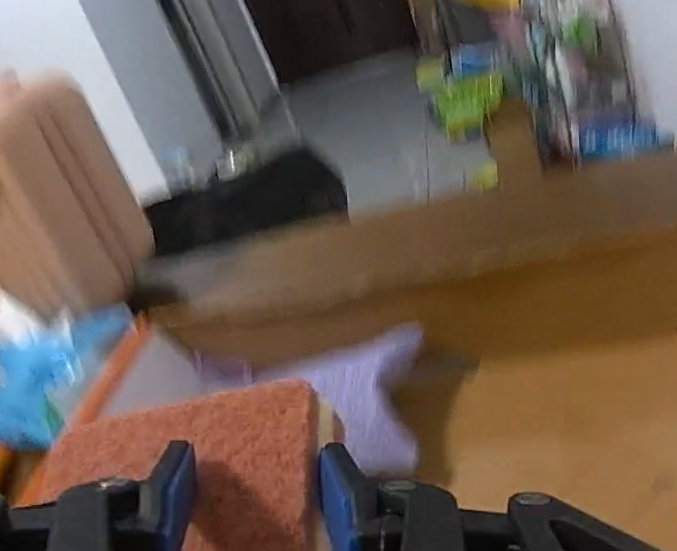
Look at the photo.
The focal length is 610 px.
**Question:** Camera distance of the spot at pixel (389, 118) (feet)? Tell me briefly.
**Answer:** It's roughly 10.8ft from the lens.

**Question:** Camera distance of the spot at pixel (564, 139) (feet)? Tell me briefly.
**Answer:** It's roughly 6.2ft from the lens.

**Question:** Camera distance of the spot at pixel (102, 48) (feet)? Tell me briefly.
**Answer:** It's roughly 8.0ft from the lens.

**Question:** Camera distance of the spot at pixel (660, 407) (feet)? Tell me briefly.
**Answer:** It's roughly 0.9ft from the lens.

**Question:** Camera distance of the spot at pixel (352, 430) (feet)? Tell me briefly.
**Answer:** It's roughly 0.9ft from the lens.

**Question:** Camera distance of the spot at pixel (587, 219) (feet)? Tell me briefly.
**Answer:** It's roughly 1.4ft from the lens.

